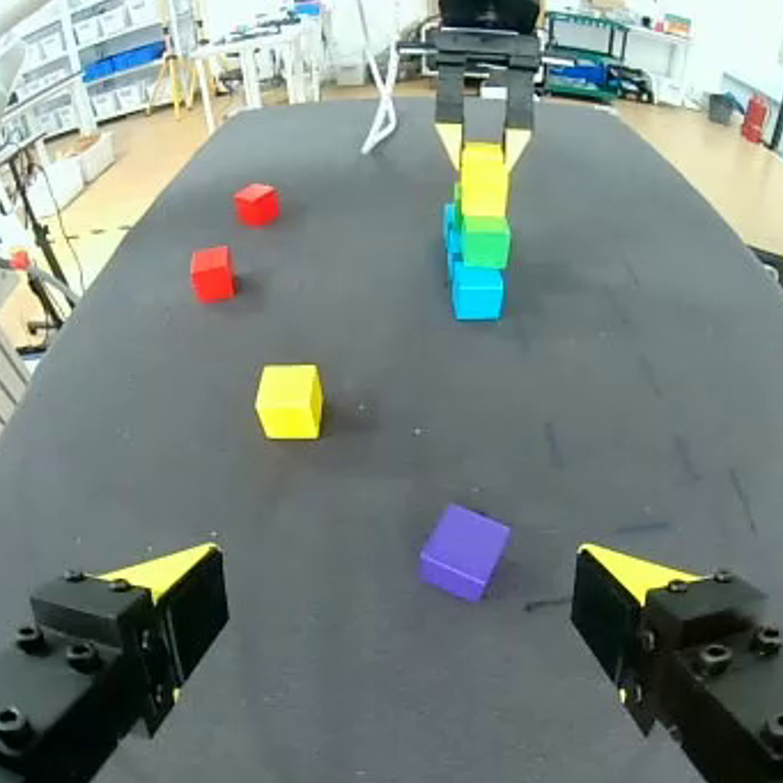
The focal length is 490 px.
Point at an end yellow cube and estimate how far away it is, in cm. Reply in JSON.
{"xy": [292, 398], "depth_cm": 24.9}
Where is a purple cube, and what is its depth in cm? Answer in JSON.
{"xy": [464, 547], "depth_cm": 19.3}
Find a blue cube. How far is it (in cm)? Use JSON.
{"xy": [476, 285], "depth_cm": 31.9}
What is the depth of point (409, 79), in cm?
337.6
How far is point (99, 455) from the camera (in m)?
0.258
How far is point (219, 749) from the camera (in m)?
0.153
